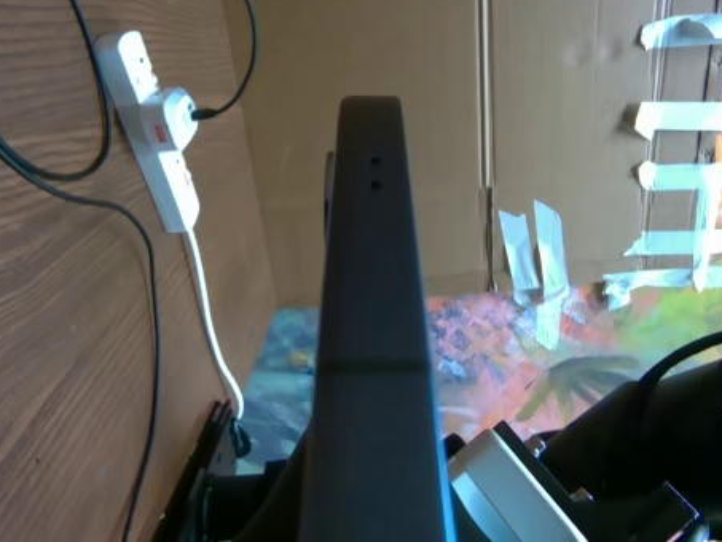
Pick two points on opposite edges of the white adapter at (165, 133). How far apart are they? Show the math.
Actual span ≈ 20.2 cm
Endpoints: (124, 34), (199, 212)
Apparent span = sqrt((199 - 124)^2 + (212 - 34)^2) = 193 px
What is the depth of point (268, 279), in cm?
102.9
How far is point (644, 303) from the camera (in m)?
1.106
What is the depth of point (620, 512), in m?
0.145
